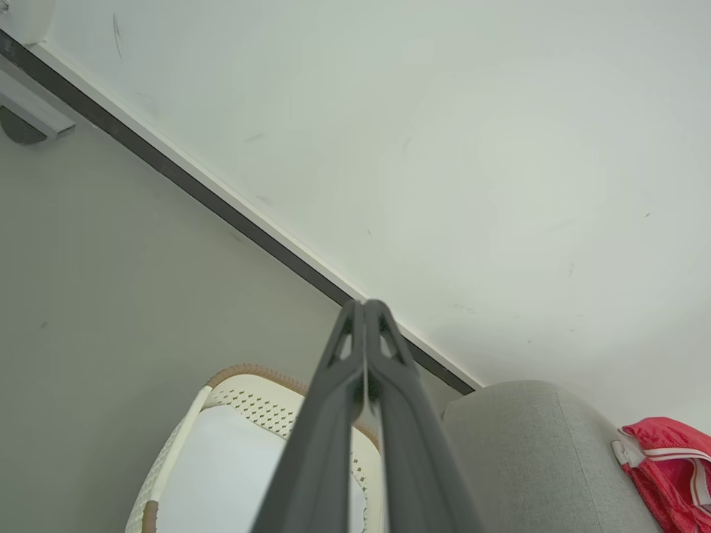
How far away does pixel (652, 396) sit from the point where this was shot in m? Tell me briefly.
About 0.923 m.
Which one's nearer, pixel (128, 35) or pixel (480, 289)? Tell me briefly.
Pixel (128, 35), it seems.
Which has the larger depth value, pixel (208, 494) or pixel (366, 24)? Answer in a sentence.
Pixel (366, 24), it's more distant.
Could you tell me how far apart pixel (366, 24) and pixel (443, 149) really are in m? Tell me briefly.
roughly 0.226 m
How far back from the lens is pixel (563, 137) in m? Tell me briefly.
About 0.599 m.
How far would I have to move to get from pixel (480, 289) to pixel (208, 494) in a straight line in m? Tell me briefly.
Just about 0.635 m.
